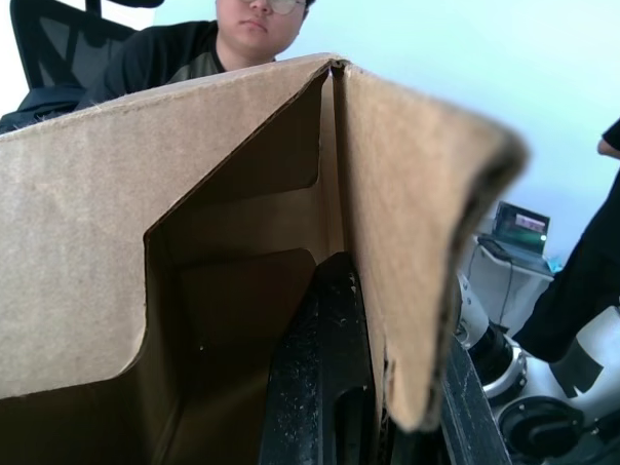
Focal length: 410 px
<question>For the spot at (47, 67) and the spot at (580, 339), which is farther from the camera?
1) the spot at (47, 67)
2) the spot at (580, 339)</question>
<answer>1</answer>
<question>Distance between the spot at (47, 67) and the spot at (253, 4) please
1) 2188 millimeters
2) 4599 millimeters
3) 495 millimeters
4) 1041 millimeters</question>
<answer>3</answer>
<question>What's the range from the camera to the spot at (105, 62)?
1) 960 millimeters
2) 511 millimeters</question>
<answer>1</answer>
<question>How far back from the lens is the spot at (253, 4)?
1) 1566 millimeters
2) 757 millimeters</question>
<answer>2</answer>
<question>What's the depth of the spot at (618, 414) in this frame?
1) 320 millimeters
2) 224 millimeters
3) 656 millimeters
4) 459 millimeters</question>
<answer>1</answer>
